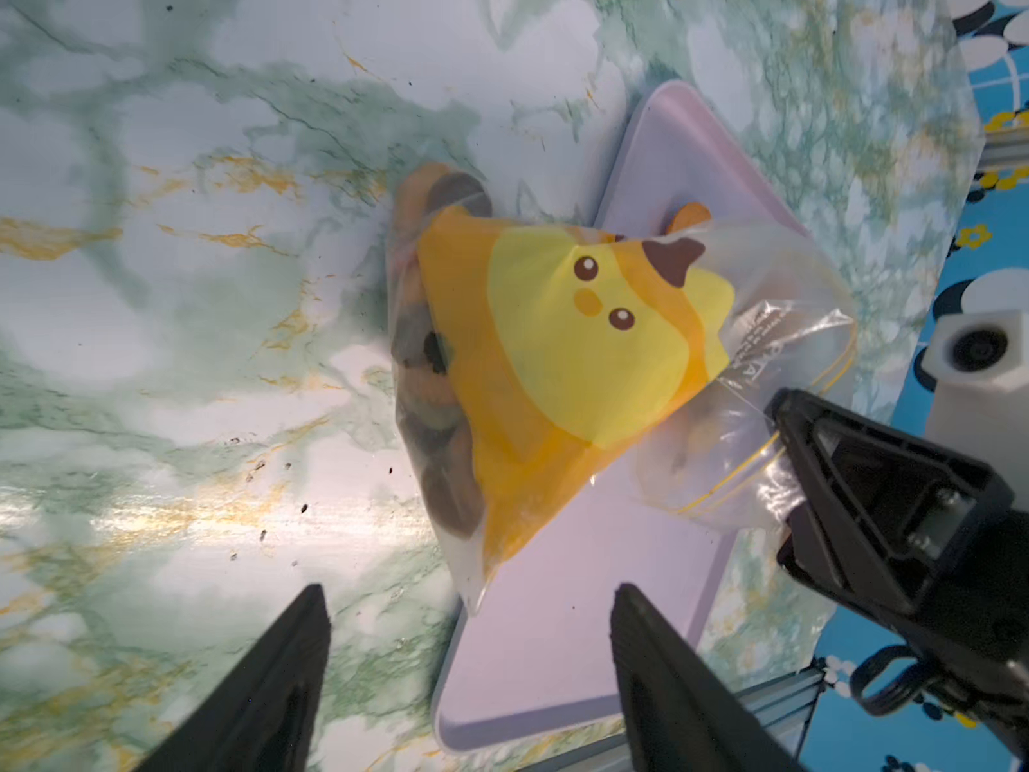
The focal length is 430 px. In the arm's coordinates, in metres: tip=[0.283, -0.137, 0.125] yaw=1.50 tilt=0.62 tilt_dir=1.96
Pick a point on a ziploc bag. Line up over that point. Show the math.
Ziploc bag: at (559, 330)
Spot straight below the gripper: (320, 436)
Offset right in the picture ≈ 0.047 m
Offset up in the picture ≈ 0.051 m
Picture right, in the arm's axes = (cos(yaw), sin(yaw)) = (cos(1.50), sin(1.50)) = (0.071, 0.997)
Picture up, in the arm's axes = (-sin(yaw), cos(yaw)) = (-0.997, 0.071)
Move = offset right × picture right + offset up × picture up = 0.047 × (0.071, 0.997) + 0.051 × (-0.997, 0.071) = (-0.048, 0.050) m
New position = tip + move = (0.283, -0.137) + (-0.048, 0.050) = (0.235, -0.087) m
Length of the move = √((-0.048)² + 0.050²) = 0.069 m
Lined up before moving (within 0.02 m)? 0.069 ≥ 0.02, so no
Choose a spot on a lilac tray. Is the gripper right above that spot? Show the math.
Lilac tray: at (528, 679)
Spot straight below the gripper: (320, 436)
Offset right in the picture ≈ 0.125 m
Offset up in the picture ≈ -0.188 m
Picture right, in the arm's axes = (cos(yaw), sin(yaw)) = (cos(1.50), sin(1.50)) = (0.071, 0.997)
Picture up, in the arm's axes = (-sin(yaw), cos(yaw)) = (-0.997, 0.071)
Move = offset right × picture right + offset up × picture up = 0.125 × (0.071, 0.997) + (-0.188) × (-0.997, 0.071) = (0.196, 0.111) m
New position = tip + move = (0.283, -0.137) + (0.196, 0.111) = (0.479, -0.026) m
Length of the move = √(0.196² + 0.111²) = 0.225 m
Lined up (within 0.02 m)? 0.225 ≥ 0.02, so no
